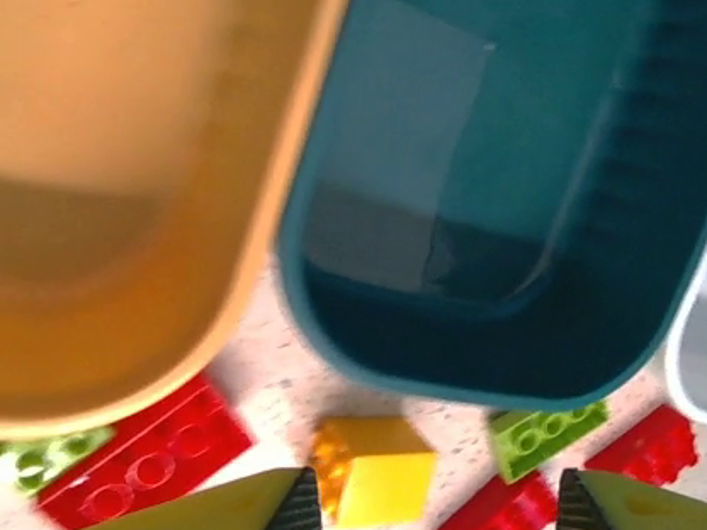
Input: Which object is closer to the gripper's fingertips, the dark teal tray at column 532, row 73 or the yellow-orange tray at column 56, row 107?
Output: yellow-orange tray
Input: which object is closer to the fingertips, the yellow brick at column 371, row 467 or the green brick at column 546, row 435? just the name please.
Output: yellow brick
